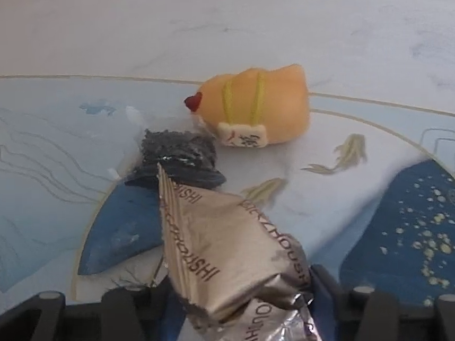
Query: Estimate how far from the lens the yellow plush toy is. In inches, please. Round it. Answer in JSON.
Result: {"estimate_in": 9}
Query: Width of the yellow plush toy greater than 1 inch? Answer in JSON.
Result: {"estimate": true}
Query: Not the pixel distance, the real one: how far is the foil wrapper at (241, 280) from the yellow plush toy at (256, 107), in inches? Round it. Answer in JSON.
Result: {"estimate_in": 5}
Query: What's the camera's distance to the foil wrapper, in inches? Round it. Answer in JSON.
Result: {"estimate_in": 4}
